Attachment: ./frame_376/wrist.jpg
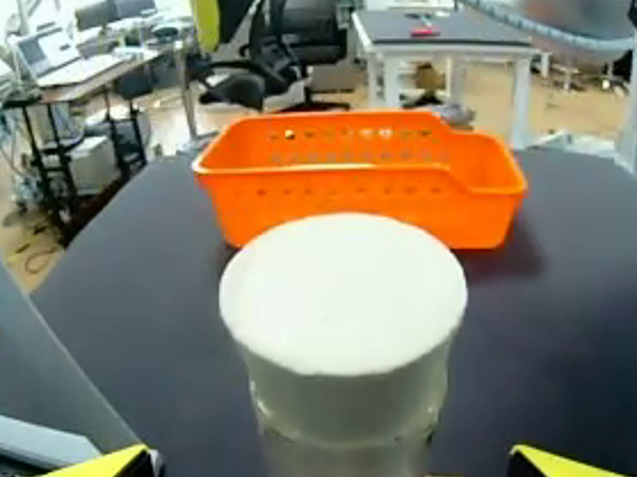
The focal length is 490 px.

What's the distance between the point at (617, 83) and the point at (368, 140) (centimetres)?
467.8 centimeters
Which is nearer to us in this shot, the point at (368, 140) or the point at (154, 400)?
the point at (154, 400)
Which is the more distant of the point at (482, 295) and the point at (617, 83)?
the point at (617, 83)
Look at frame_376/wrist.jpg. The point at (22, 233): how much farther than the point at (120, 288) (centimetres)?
185.2 centimeters
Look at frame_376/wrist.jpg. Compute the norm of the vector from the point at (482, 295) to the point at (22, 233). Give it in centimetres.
257.5 centimeters
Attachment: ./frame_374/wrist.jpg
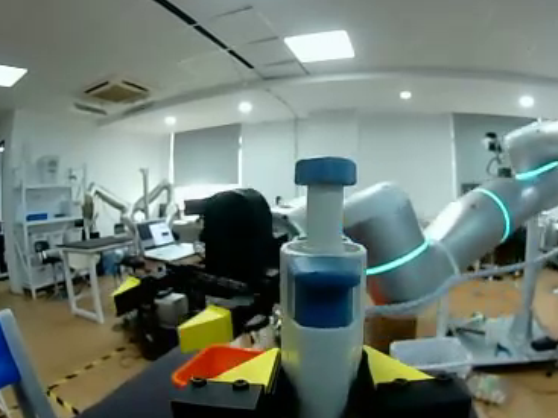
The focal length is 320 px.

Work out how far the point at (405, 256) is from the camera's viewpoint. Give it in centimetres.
36.7 centimeters
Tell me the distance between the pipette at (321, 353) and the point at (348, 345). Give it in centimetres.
1.1 centimeters
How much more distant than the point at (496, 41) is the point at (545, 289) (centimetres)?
59.6 centimeters
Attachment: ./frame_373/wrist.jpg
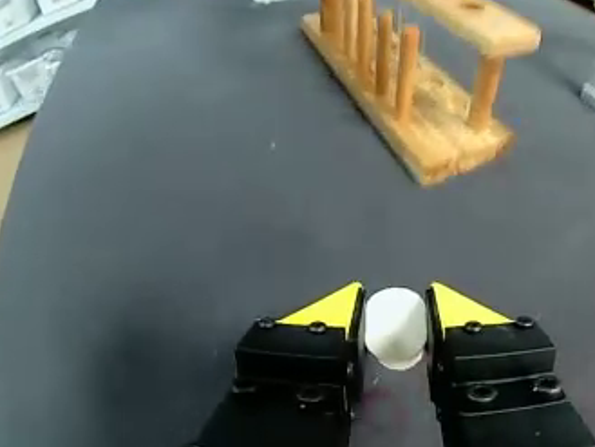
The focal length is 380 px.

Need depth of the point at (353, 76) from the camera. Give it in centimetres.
26.3 centimeters
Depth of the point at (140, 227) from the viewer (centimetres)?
21.9 centimeters
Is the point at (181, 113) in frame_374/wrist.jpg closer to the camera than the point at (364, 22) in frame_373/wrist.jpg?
no
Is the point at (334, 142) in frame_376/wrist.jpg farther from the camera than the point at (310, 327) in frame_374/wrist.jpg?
yes
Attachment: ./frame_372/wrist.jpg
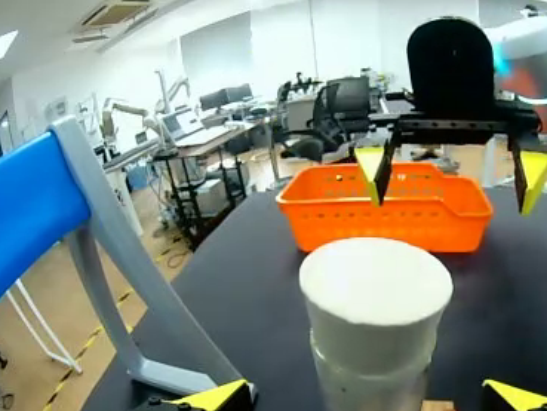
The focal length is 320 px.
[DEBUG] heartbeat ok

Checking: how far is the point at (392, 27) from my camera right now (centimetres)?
420.5 centimeters
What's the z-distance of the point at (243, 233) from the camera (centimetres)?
56.6 centimeters
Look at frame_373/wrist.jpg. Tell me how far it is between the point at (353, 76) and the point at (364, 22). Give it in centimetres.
4.4 centimeters
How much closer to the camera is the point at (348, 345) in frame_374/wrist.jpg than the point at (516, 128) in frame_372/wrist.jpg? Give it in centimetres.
6.9 centimeters
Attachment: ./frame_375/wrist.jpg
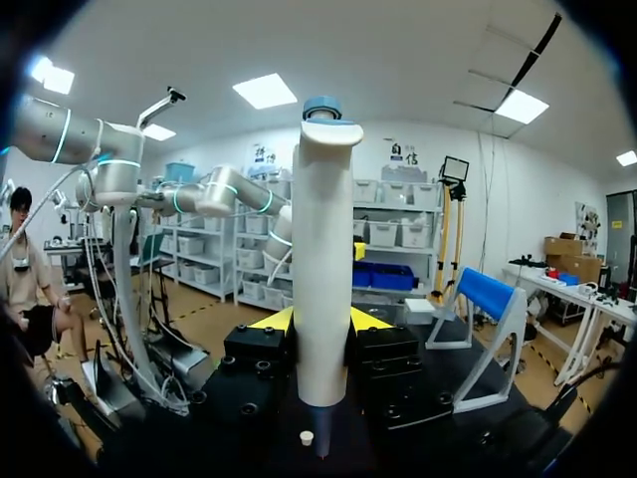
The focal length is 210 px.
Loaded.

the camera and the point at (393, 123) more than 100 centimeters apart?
yes
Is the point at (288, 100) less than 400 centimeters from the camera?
yes
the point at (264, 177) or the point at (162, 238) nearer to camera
the point at (162, 238)
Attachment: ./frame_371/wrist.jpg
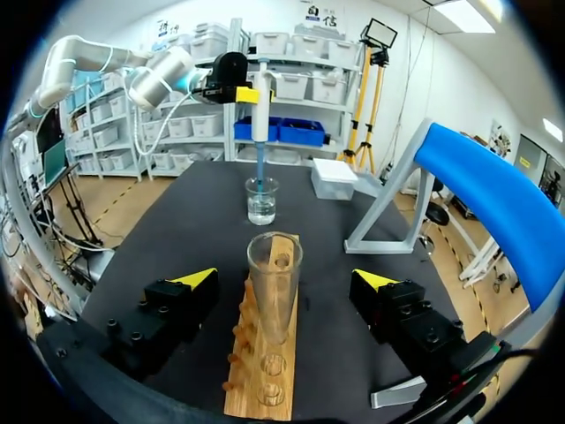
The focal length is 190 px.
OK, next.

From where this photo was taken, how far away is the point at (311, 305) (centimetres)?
24.7 centimeters
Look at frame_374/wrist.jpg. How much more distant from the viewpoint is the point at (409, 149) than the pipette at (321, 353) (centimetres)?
476.3 centimeters
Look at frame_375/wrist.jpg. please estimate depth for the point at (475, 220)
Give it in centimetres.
220.1 centimeters
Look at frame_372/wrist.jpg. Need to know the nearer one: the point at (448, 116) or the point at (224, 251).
the point at (448, 116)
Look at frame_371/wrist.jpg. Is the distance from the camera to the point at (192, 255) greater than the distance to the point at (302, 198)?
no
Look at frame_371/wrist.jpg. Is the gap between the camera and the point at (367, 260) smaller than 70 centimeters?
yes
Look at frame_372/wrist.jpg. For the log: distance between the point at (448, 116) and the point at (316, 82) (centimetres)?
465.0 centimeters
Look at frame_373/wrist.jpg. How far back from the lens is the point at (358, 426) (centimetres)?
13.9 centimeters
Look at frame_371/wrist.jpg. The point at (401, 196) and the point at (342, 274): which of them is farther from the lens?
the point at (401, 196)
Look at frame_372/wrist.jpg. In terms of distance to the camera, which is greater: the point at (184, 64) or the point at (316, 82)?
the point at (184, 64)
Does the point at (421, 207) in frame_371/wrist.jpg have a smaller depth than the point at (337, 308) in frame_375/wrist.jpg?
no
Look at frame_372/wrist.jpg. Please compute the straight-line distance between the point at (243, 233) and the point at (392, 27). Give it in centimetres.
498.7 centimeters
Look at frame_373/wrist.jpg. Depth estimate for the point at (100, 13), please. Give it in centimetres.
51.8 centimeters
